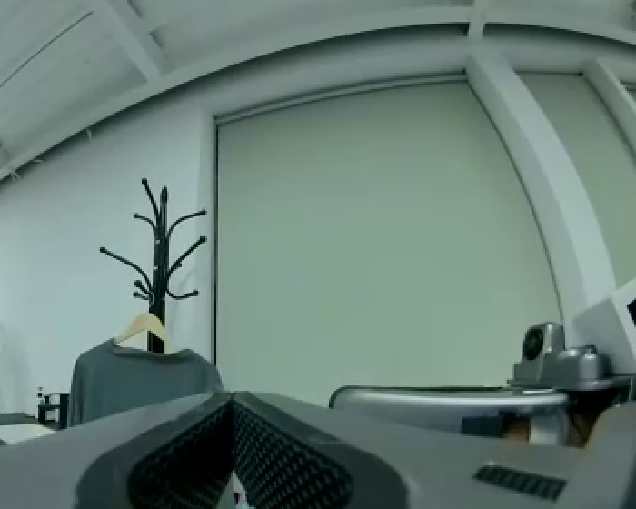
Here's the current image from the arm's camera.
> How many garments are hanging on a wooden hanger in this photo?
One garment
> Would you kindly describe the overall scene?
The photo shows an indoor space with white walls, a pale beamed ceiling and a large greenish panel, all curved by a wide-angle lens. On the left, a dark garment hangs in front of a black coat stand, while silver-grey equipment is visible at the lower right. A grey gripper with dark textured inner surfaces occupies the bottom of the view.
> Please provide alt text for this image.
A low, wide-angle view of a room with a black coat stand, a dark garment on a hanger, and a large pale panel set in a white wall.
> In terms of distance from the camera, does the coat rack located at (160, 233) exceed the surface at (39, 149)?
No
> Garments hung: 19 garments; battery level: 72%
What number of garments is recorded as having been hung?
The record states that 19 garments have been hung.
